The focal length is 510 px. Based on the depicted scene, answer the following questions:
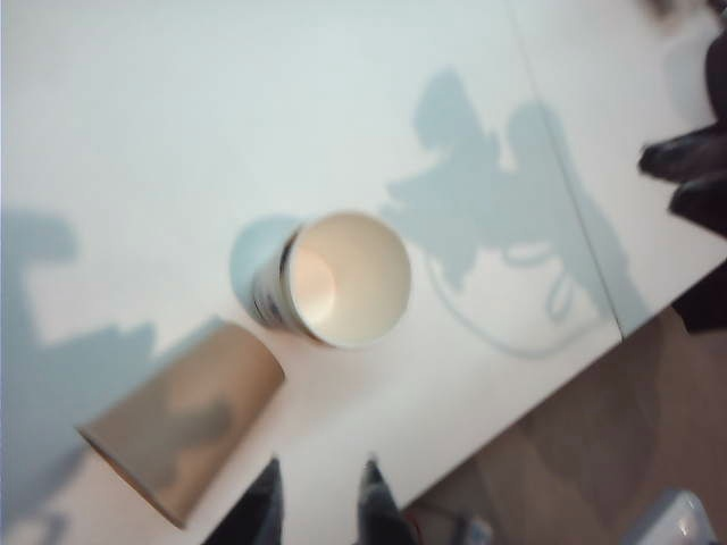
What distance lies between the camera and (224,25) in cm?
33.7

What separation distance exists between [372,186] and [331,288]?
8.4cm

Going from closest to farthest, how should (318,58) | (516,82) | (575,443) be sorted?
(318,58) → (516,82) → (575,443)

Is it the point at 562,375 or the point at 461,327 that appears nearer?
the point at 461,327

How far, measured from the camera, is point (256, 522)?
79mm

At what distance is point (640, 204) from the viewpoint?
1.796 feet

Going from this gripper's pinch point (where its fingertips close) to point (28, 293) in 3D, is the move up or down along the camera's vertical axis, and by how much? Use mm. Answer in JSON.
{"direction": "up", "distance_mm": 27}

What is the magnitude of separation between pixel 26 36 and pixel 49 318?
0.155 meters

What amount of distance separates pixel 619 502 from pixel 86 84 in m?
1.837

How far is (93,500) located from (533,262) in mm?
375

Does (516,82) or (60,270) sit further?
(516,82)

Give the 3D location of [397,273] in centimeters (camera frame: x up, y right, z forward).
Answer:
(0.0, 1.3, 29.0)

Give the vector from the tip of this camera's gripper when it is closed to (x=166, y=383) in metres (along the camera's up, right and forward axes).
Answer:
(-0.018, -0.096, 0.169)

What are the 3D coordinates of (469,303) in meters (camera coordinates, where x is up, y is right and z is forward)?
(-0.025, 0.080, 0.429)

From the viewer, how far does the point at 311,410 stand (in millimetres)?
356

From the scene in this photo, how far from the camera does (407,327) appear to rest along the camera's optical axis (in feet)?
1.302

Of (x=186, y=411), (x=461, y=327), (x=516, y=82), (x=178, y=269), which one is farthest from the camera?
(x=516, y=82)

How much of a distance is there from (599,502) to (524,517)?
32.0cm

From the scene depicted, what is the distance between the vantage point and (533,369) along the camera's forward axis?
0.458m

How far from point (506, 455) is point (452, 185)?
1.182 meters

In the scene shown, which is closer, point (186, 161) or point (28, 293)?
point (28, 293)

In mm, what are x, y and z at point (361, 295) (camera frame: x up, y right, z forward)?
(-14, -7, 330)

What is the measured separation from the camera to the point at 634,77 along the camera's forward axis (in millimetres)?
555

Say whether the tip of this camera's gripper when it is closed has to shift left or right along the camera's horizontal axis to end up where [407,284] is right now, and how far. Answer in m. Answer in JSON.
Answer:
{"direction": "right", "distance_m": 0.028}

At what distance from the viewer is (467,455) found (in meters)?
0.416

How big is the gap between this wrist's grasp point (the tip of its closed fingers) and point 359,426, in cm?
28.7

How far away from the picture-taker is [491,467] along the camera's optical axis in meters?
1.387
